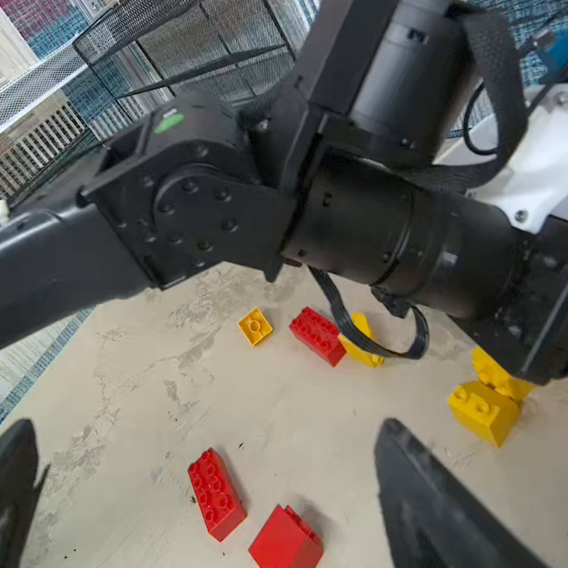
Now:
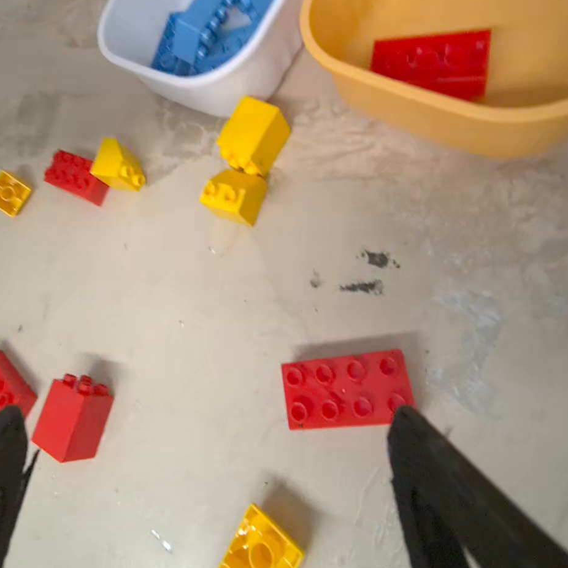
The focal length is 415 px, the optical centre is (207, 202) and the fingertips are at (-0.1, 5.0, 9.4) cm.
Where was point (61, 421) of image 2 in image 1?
[283, 548]
